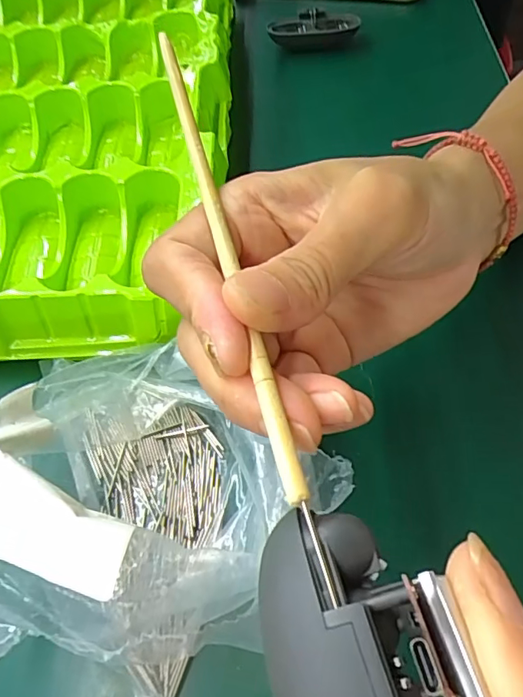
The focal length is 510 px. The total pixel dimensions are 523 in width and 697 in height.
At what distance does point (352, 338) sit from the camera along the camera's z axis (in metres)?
0.18

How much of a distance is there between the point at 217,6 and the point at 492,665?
433mm

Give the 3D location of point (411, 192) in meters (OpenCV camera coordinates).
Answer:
(0.041, -0.043, 0.141)

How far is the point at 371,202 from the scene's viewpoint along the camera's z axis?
13.8cm

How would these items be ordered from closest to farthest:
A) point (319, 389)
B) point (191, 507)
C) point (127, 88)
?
point (319, 389) < point (191, 507) < point (127, 88)

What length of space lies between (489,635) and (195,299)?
0.10m

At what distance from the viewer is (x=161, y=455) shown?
8.64 inches

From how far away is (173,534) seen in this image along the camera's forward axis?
0.655 ft

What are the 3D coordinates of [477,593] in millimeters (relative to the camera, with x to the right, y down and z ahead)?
(43, 49, 102)

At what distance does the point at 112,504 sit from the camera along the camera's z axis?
0.687 feet

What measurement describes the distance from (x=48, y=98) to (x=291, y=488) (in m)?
0.29

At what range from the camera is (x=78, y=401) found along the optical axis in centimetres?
21.7

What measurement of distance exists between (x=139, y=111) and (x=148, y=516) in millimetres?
229

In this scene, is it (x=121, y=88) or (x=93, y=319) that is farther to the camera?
(x=121, y=88)

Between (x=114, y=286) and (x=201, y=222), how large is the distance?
0.270 ft

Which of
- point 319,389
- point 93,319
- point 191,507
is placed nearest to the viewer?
point 319,389

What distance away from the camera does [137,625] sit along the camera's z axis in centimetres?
14.8

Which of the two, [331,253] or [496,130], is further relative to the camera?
[496,130]

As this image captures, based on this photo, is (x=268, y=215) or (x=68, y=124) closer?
(x=268, y=215)

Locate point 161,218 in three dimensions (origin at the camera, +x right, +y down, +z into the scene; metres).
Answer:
(-0.052, -0.067, 0.266)

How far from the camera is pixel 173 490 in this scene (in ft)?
0.69

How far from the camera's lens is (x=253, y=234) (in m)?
0.16
